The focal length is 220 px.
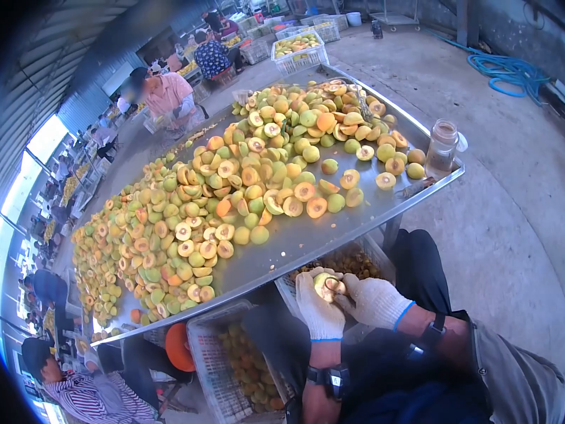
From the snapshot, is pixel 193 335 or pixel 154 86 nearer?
pixel 193 335

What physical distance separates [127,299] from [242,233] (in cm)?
81.7

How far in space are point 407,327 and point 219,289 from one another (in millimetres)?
612

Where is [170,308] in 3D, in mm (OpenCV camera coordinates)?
(-399, 326, 632)

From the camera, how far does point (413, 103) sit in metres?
1.356

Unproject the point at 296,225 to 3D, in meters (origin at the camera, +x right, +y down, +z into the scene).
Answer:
(0.044, 0.044, 0.699)

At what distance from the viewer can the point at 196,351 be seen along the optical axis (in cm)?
72.5

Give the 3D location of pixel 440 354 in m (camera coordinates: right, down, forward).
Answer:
(0.278, 0.259, 0.250)

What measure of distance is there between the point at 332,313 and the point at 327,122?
2.161 ft

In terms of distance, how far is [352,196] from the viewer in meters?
0.621

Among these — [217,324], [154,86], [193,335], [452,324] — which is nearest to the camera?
[452,324]

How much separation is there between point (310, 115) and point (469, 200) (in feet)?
3.239

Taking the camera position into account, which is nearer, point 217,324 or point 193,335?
point 193,335

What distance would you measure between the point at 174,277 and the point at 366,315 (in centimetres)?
62.1

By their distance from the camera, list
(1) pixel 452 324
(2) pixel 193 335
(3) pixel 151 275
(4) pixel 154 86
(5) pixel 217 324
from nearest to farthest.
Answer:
(1) pixel 452 324, (3) pixel 151 275, (2) pixel 193 335, (5) pixel 217 324, (4) pixel 154 86

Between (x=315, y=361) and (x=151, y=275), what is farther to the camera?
(x=151, y=275)

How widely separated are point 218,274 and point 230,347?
45.2 centimetres

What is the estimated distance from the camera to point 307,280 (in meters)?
0.389

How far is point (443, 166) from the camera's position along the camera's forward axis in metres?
0.520

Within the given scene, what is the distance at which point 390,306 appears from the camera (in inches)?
12.53

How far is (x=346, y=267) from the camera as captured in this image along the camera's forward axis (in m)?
0.853

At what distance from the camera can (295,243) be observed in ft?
2.149

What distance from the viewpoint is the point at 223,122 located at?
129.8cm
